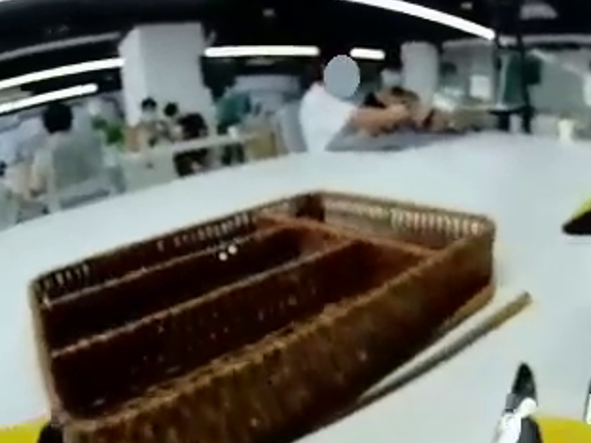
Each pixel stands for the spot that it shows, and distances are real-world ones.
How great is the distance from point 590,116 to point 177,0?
5.044m

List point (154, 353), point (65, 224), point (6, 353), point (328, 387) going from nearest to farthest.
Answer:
point (328, 387) < point (154, 353) < point (6, 353) < point (65, 224)

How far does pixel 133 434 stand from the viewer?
13.6 centimetres

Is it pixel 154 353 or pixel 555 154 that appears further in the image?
pixel 555 154

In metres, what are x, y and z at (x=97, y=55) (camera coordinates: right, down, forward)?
(-2.335, -2.050, 4.124)

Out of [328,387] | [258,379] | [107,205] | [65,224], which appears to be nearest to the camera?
[258,379]

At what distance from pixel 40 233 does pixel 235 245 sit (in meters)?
0.622

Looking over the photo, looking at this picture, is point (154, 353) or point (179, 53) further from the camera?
point (179, 53)

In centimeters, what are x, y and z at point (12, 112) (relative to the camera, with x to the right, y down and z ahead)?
(-333.2, -138.5, 379.2)

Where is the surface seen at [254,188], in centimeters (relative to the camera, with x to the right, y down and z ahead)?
(-8.6, -7.1, 85.4)

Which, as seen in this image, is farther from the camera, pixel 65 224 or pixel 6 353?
pixel 65 224

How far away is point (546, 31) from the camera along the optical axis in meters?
3.855

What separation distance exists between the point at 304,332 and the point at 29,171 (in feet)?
8.326

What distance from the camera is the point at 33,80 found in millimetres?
3850

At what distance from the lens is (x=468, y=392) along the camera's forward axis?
0.197 metres

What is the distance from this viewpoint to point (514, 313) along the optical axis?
26.8 centimetres

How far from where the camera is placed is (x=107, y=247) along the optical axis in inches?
21.95

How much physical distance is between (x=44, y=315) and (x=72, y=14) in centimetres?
460.3

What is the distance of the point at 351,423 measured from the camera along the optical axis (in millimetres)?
190

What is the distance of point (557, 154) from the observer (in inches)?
40.41

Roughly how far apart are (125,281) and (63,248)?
0.374 m

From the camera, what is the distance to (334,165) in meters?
1.040

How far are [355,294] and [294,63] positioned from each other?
458.4cm
